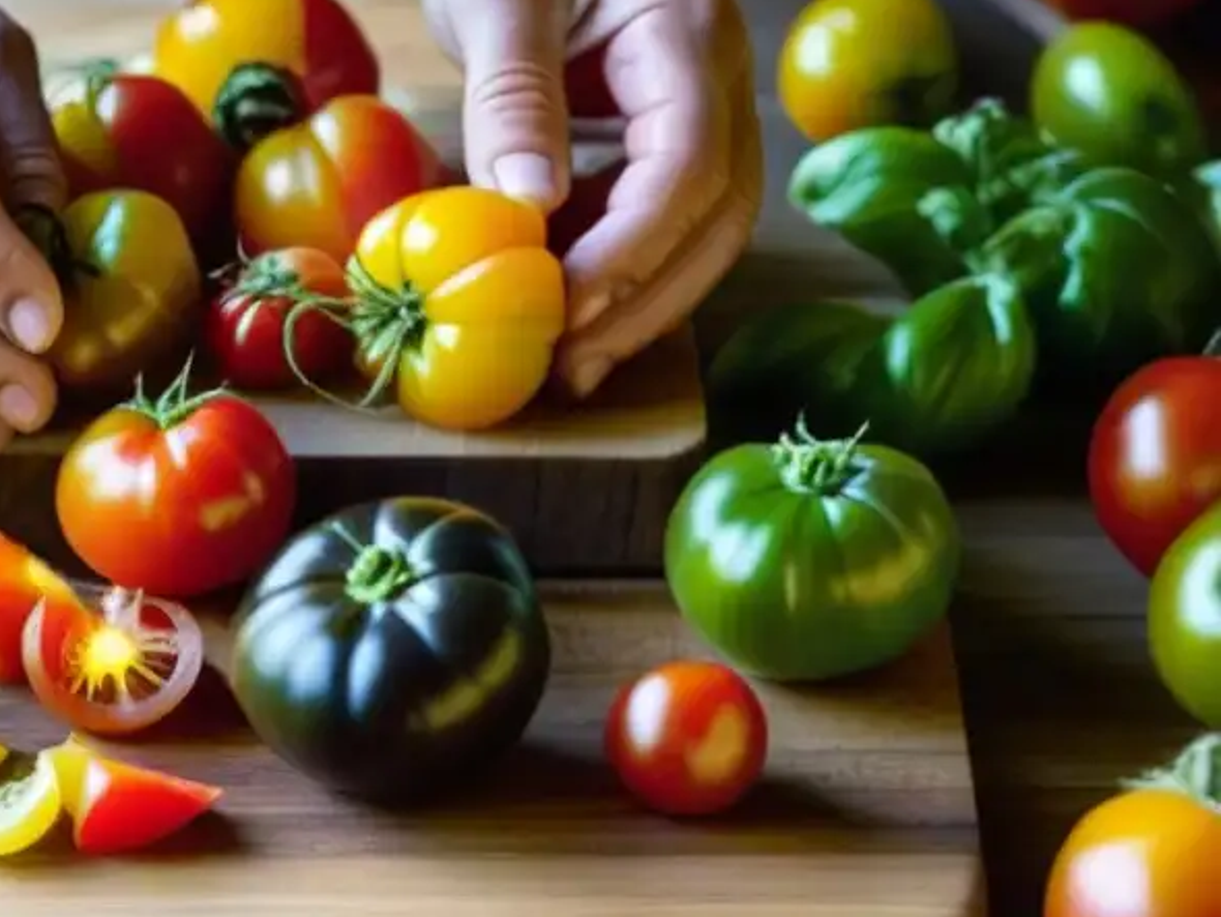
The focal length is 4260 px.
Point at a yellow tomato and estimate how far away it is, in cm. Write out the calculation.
Pixel: (460, 305)
Opposite edges: (450, 187), (468, 429)
Span in pixels = sqrt((468 - 450)^2 + (429 - 187)^2) = 243 px
Real span ≈ 6.0 cm
Distance from the camera = focal length * real span / span in pixels = 4260 * 6.0 / 243 = 105.2 cm
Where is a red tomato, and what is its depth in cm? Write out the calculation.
Pixel: (176, 491)
Opposite edges: (58, 510), (294, 475)
Span in pixels = sqrt((294 - 58)^2 + (510 - 475)^2) = 239 px
Real span ≈ 5.7 cm
Distance from the camera = focal length * real span / span in pixels = 4260 * 5.7 / 239 = 101.6 cm
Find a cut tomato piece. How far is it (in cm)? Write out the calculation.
Pixel: (112, 659)
Opposite edges: (21, 665), (203, 653)
Span in pixels = sqrt((203 - 21)^2 + (665 - 653)^2) = 182 px
Real span ≈ 4.3 cm
Distance from the camera = focal length * real span / span in pixels = 4260 * 4.3 / 182 = 100.6 cm
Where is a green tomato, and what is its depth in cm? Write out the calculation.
Pixel: (812, 555)
Opposite edges: (665, 557), (957, 553)
Span in pixels = sqrt((957 - 665)^2 + (557 - 553)^2) = 292 px
Real span ≈ 6.9 cm
Distance from the camera = focal length * real span / span in pixels = 4260 * 6.9 / 292 = 100.7 cm
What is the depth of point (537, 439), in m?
1.06
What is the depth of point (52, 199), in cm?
107.2
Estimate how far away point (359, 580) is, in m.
0.97
